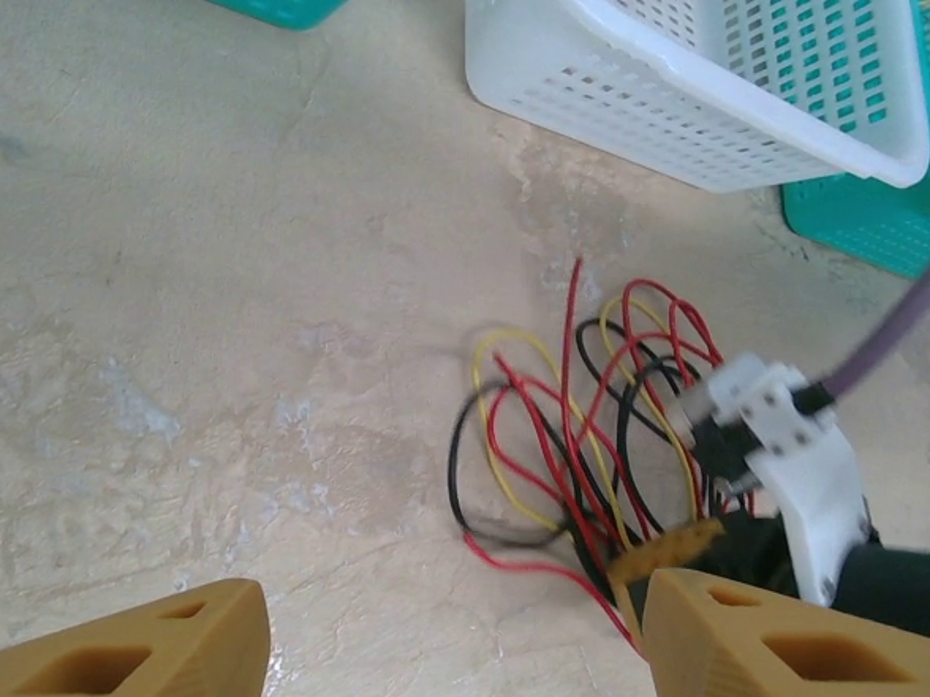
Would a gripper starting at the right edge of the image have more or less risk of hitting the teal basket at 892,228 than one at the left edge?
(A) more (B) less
A
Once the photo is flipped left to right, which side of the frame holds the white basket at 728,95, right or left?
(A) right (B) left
B
